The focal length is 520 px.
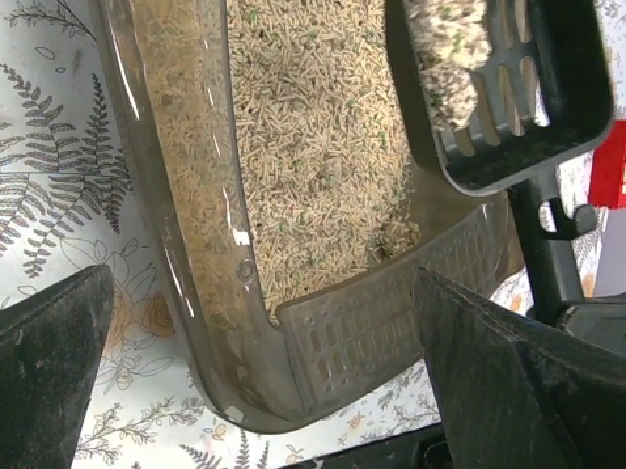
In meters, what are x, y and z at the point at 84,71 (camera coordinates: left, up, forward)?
(0.107, 0.076, 0.229)

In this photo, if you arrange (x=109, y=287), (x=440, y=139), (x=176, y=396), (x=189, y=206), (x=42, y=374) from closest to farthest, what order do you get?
(x=42, y=374), (x=109, y=287), (x=189, y=206), (x=440, y=139), (x=176, y=396)

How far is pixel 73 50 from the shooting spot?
224 mm

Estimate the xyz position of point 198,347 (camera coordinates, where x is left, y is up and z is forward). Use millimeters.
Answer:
(49, -48, 217)

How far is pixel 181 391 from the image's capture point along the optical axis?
0.295 m

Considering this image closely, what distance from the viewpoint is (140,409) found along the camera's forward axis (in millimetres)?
279

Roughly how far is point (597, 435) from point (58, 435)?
10.3 cm

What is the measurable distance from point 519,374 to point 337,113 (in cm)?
25.0

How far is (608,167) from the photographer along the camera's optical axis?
0.607 meters

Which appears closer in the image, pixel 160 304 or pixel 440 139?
pixel 440 139

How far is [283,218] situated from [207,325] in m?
0.112

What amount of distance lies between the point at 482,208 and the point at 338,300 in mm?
129

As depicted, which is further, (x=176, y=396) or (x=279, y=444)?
(x=279, y=444)

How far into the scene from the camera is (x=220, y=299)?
20.8 centimetres

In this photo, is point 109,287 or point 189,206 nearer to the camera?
point 109,287

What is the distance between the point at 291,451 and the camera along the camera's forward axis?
1.193 ft

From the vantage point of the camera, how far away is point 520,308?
557 mm

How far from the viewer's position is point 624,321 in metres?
0.252

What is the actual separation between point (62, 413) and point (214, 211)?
3.87 inches

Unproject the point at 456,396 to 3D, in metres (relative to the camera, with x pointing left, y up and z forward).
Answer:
(-0.032, -0.037, 0.120)

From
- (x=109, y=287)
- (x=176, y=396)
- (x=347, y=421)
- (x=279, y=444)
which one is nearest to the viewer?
(x=109, y=287)

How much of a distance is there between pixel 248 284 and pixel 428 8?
5.13 inches

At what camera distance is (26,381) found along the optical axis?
9.4 centimetres
